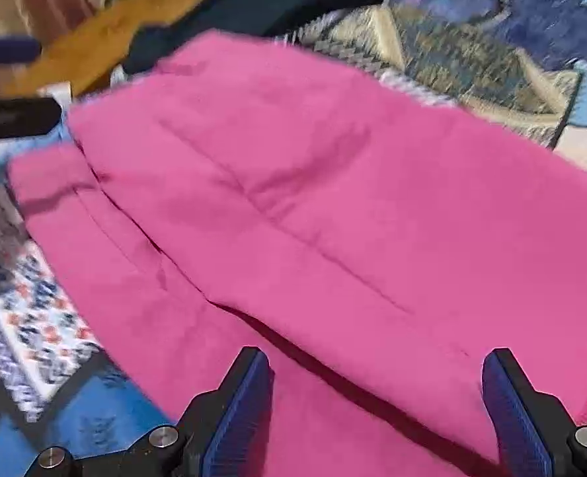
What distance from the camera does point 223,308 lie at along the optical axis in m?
0.14

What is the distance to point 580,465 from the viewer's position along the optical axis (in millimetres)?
55

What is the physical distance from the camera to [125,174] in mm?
176

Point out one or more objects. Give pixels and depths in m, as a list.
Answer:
- pants (333, 229): 0.158 m

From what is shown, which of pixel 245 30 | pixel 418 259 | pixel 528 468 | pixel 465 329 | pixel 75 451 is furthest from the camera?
pixel 245 30

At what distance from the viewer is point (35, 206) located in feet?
0.54

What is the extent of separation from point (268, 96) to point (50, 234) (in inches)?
5.00

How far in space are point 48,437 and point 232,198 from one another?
0.378 ft

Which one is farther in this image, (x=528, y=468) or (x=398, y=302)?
(x=398, y=302)

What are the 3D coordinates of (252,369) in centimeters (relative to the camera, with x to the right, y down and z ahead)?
(-1.1, 3.4, 10.2)

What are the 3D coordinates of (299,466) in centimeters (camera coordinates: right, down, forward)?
(-0.1, 6.3, 10.1)

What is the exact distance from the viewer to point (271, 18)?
359 millimetres

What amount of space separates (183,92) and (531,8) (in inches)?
20.69

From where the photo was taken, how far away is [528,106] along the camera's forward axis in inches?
13.26

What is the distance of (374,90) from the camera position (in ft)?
0.69

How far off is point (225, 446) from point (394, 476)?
0.05 metres

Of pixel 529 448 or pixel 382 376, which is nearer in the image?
pixel 529 448

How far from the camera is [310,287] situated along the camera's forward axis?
13.7 cm
